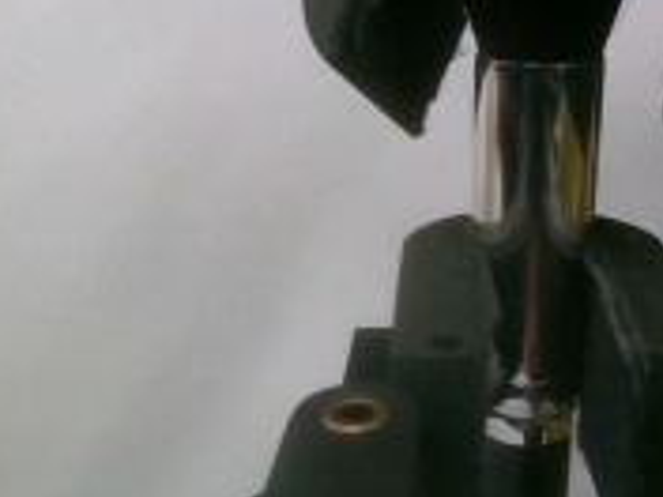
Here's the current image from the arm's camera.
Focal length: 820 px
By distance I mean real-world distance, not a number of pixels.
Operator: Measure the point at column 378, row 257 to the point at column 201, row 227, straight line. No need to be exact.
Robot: 61 millimetres
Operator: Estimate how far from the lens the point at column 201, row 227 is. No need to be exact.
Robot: 287 millimetres
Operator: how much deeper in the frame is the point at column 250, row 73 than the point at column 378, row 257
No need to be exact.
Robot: 84 millimetres
